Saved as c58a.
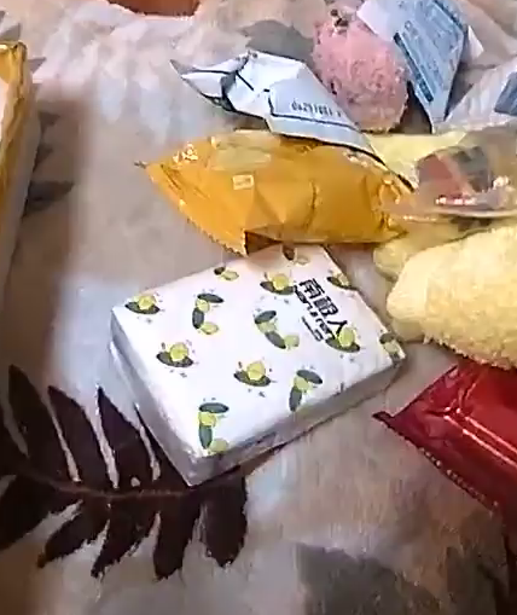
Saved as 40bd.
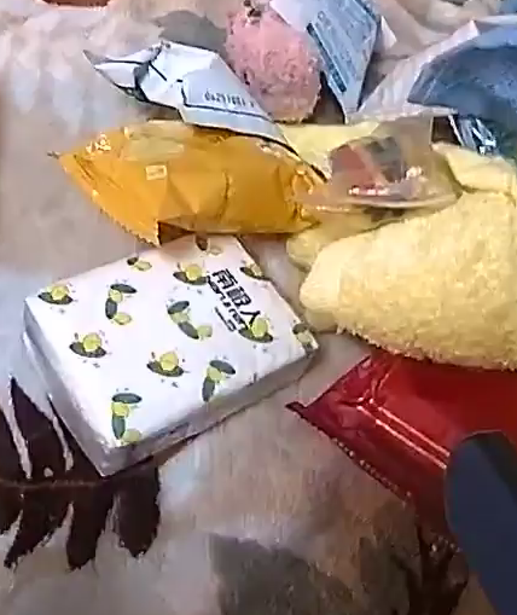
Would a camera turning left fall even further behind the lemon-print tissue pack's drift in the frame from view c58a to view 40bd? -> No
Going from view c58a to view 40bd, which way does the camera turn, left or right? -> Right
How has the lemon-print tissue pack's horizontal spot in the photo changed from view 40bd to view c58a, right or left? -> Right
